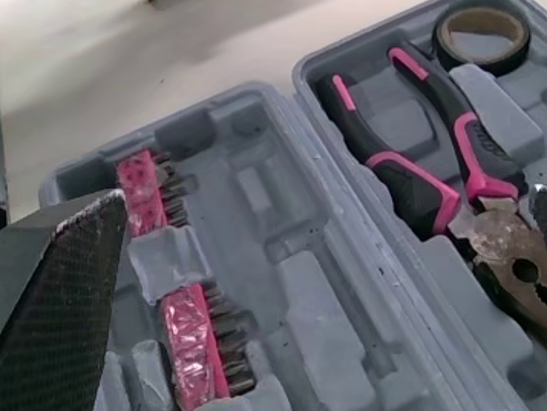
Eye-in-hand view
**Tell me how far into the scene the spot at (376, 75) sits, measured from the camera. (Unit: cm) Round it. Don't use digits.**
twenty-eight centimetres

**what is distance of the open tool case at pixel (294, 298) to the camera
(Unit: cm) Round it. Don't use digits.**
twenty-two centimetres

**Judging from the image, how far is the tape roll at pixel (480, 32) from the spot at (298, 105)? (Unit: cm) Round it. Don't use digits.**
ten centimetres

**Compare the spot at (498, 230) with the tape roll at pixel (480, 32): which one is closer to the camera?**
the spot at (498, 230)

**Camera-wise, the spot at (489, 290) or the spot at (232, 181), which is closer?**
the spot at (489, 290)

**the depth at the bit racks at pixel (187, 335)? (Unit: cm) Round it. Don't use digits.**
twenty-two centimetres

